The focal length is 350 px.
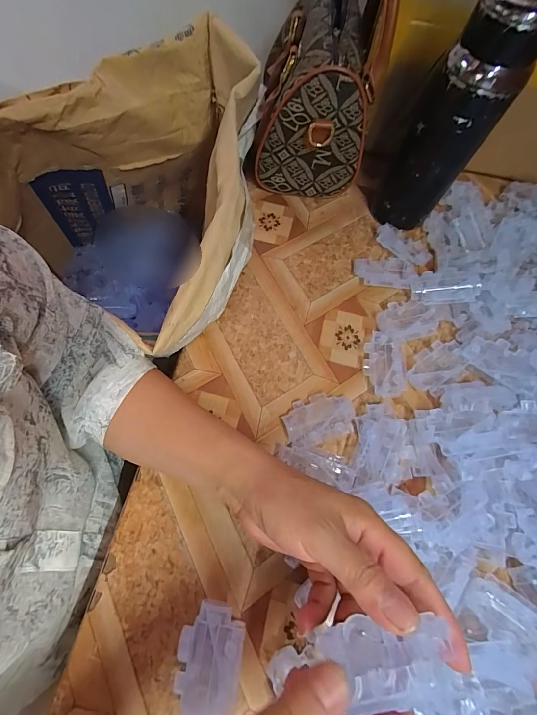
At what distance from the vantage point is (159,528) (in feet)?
1.02

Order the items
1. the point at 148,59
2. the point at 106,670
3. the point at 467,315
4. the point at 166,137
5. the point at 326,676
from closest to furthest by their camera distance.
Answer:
the point at 326,676 → the point at 106,670 → the point at 467,315 → the point at 148,59 → the point at 166,137

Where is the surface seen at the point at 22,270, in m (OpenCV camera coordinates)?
(-0.169, -0.060, 0.225)

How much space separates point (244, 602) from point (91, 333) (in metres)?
0.25

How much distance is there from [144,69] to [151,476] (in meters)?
0.58

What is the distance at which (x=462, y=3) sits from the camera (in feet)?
1.16

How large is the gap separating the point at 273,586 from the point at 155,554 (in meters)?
0.10

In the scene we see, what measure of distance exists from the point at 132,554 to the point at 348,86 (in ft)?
1.57

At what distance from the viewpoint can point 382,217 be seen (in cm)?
45.8

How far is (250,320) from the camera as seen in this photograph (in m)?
0.39

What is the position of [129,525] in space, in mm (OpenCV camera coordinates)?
(-120, 142, 306)

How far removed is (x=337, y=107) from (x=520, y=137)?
0.32 metres

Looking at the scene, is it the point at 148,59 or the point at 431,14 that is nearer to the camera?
the point at 431,14

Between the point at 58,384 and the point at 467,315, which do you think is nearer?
the point at 58,384

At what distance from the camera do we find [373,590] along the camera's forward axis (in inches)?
7.82

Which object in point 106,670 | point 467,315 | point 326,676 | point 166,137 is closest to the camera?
point 326,676

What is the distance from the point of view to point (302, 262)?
43.1 centimetres

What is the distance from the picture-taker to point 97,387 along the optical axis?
284 mm

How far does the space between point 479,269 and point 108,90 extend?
0.55 m

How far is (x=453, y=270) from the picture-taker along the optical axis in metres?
0.43

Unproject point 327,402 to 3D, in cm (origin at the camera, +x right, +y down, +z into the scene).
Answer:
(5.6, 4.2, 35.9)

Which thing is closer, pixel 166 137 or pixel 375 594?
pixel 375 594

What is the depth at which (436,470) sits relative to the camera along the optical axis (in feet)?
1.16
